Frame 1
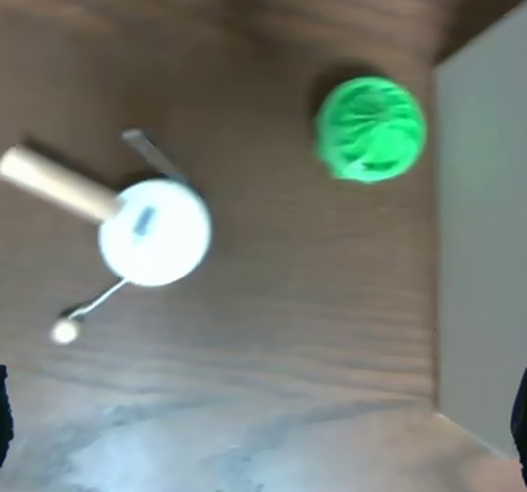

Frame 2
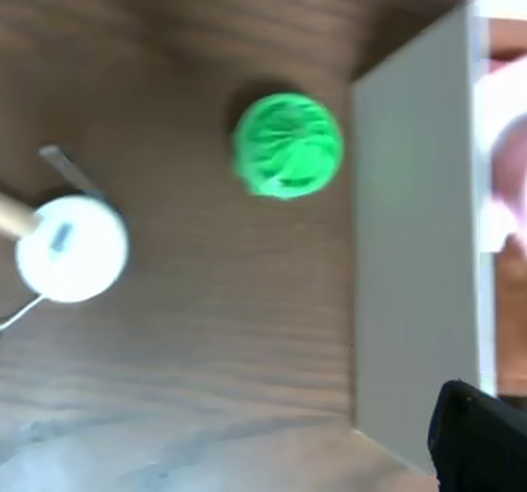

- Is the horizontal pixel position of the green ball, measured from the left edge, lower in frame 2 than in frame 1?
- Yes.
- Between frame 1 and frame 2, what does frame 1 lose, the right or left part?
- Right.
